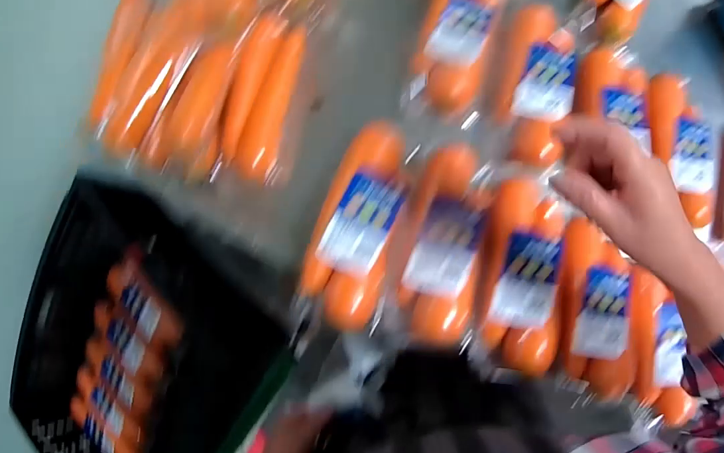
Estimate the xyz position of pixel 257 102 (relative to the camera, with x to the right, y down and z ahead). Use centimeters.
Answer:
(-13.9, -15.3, 49.4)

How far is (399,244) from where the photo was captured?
43.1cm

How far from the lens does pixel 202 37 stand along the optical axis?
16.32 inches

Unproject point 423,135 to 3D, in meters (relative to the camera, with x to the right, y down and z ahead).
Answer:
(0.072, -0.107, 0.470)

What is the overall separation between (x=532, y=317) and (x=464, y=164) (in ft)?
0.606

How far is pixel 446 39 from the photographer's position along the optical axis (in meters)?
0.437

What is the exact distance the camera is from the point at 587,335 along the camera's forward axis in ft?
1.230

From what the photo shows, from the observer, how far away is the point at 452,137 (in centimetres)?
46.8

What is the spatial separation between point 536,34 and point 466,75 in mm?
114

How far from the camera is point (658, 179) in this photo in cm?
20.2

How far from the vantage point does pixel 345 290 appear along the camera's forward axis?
0.413m

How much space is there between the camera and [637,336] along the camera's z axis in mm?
366

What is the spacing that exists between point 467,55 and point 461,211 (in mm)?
188

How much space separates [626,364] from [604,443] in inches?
7.75

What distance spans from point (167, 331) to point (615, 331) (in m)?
0.679

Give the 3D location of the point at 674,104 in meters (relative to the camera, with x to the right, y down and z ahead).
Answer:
(0.397, -0.158, 0.397)

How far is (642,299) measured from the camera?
0.380 meters
